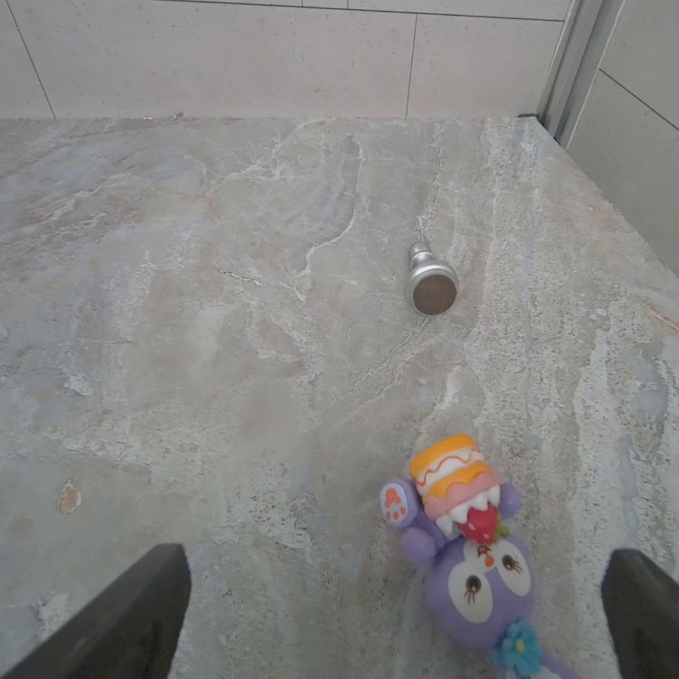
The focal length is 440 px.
Question: depth of the small purple toy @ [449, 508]
A: 90 mm B: 210 mm C: 59 mm D: 137 mm
Answer: D

Question: Does the extended centerline of the gripper come within 12 mm of the small purple toy?
A: No B: Yes
Answer: A

